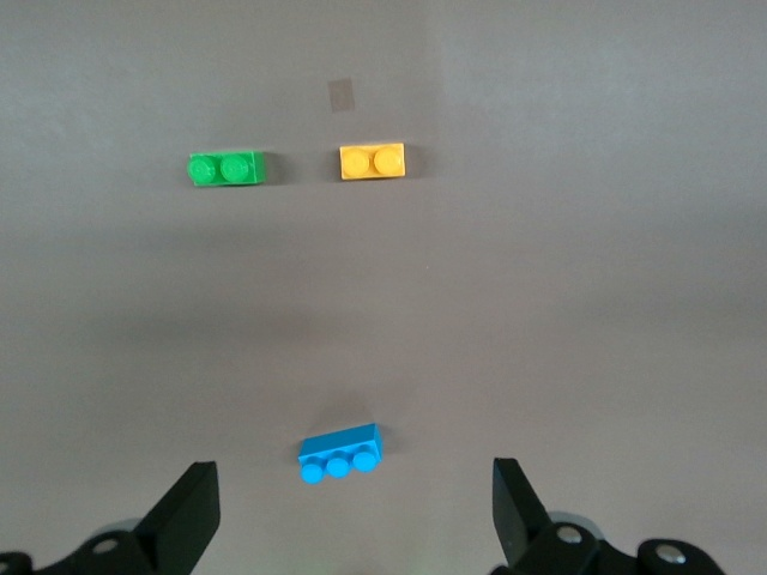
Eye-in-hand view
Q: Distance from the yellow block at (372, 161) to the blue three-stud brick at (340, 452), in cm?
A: 33 centimeters
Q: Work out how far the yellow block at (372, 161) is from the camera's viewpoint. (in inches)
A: 18 inches
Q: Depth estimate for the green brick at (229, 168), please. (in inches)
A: 17 inches
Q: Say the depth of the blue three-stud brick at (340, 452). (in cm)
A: 55 centimeters
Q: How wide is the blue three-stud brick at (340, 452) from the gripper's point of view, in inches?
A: 2 inches
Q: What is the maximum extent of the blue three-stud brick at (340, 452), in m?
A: 0.10 meters
